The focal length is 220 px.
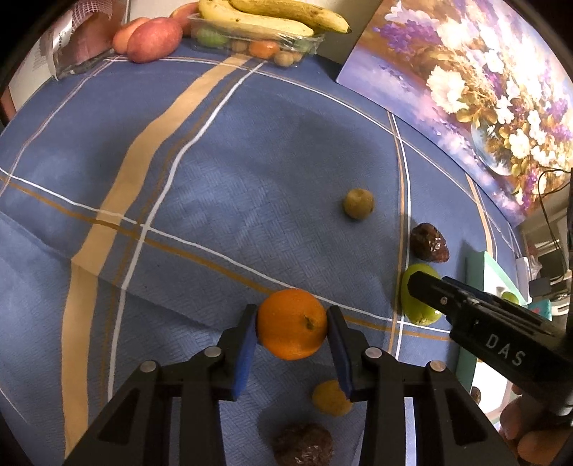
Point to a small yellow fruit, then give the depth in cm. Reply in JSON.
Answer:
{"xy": [331, 398], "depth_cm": 10.6}

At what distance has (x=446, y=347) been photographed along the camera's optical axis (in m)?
0.167

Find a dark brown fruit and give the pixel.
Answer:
(303, 444)

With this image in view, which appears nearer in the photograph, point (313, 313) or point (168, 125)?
point (313, 313)

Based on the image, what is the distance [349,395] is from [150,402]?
0.212 feet

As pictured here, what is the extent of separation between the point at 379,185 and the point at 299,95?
13.2 cm

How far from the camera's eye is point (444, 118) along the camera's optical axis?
0.235 m

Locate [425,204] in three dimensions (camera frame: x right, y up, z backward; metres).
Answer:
(0.151, 0.052, -0.206)

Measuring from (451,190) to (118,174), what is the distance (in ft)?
1.234

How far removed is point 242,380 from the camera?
2.78 inches

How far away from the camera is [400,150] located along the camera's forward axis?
223mm

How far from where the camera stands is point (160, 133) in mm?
135

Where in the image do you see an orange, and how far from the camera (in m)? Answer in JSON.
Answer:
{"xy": [292, 324], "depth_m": 0.099}

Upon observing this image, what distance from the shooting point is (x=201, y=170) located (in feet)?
0.450

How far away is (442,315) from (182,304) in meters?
0.226

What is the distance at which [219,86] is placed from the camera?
167mm

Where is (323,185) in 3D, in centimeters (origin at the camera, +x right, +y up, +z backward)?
(2.7, 5.2, -16.6)

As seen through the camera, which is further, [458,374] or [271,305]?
[458,374]

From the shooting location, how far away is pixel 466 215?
0.785ft

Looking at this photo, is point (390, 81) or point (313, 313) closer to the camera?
point (313, 313)
